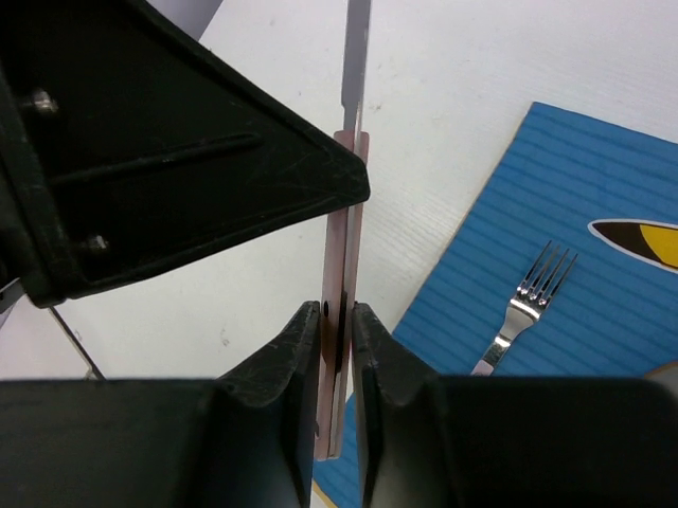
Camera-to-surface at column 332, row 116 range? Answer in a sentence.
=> Along the camera's viewing axis, the surface at column 332, row 116 is 41.5 centimeters out.
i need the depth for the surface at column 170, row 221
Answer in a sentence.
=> The surface at column 170, row 221 lies at roughly 9.7 centimeters from the camera.
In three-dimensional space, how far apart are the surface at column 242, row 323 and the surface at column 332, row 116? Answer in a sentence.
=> The distance from the surface at column 242, row 323 to the surface at column 332, row 116 is 22.4 centimeters.
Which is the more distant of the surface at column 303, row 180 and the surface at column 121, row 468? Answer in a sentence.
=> Comparing the surface at column 121, row 468 and the surface at column 303, row 180, the more distant object is the surface at column 303, row 180.
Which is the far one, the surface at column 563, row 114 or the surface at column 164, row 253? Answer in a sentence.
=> Looking at the surface at column 563, row 114 and the surface at column 164, row 253, the one further back is the surface at column 563, row 114.
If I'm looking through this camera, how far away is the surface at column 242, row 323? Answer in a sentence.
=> From the lens, the surface at column 242, row 323 is about 41.3 centimeters away.
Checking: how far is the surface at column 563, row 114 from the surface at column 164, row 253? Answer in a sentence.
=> Measured point to point, the surface at column 563, row 114 and the surface at column 164, row 253 are 32.7 centimeters apart.
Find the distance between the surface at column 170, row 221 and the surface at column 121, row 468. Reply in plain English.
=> Straight-line distance, the surface at column 170, row 221 to the surface at column 121, row 468: 7.5 centimeters.
